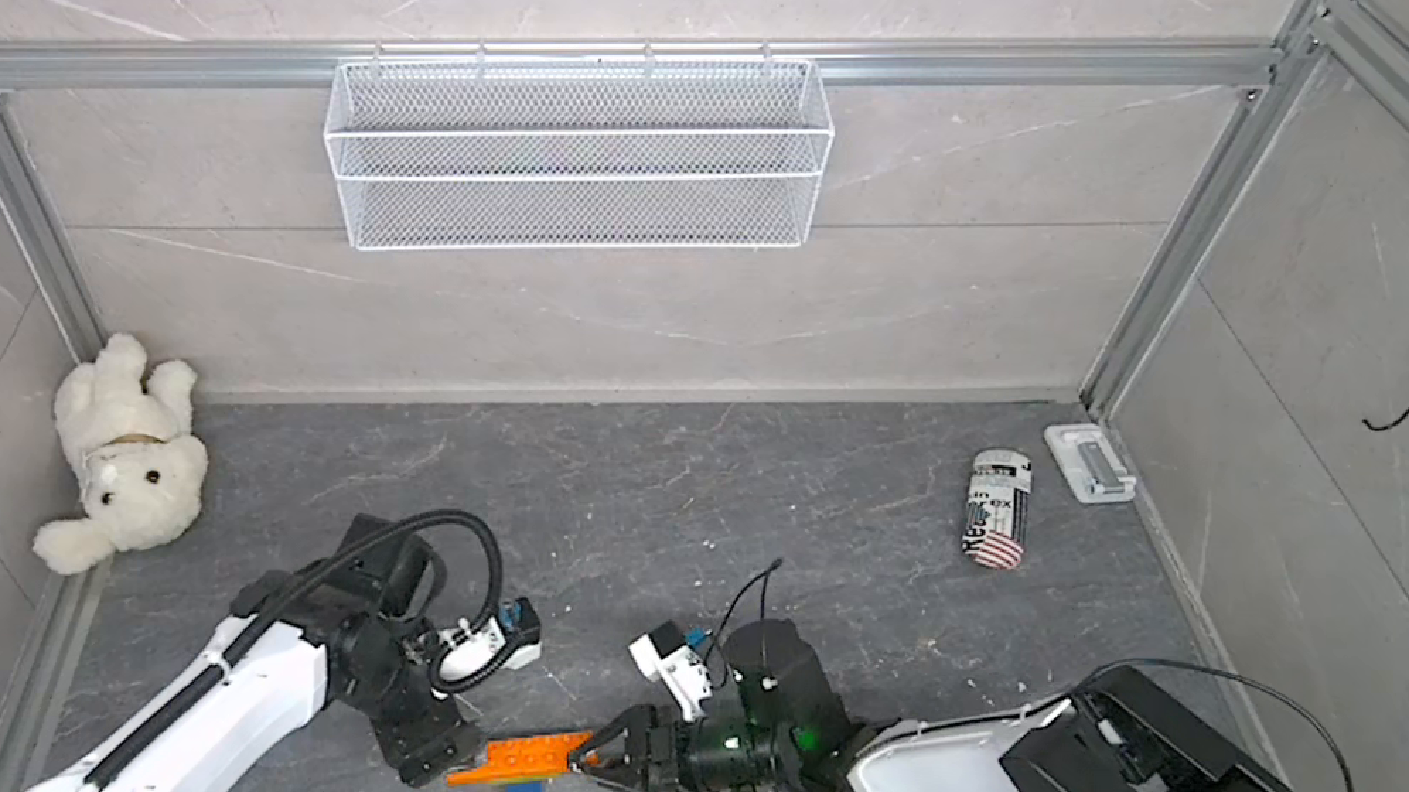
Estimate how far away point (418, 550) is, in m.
0.726
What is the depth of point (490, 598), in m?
0.749
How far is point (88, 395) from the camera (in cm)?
112.4
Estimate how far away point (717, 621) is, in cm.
104.0
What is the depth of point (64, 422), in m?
1.137
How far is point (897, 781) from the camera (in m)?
0.665
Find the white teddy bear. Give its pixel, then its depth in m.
(137, 458), 1.053 m
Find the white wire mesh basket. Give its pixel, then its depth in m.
(732, 167), 0.955 m
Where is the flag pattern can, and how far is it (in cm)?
(998, 475), 111.1 cm
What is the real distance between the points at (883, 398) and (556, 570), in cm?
47.9
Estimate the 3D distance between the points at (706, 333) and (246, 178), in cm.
53.0
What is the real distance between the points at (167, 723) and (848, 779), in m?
0.442
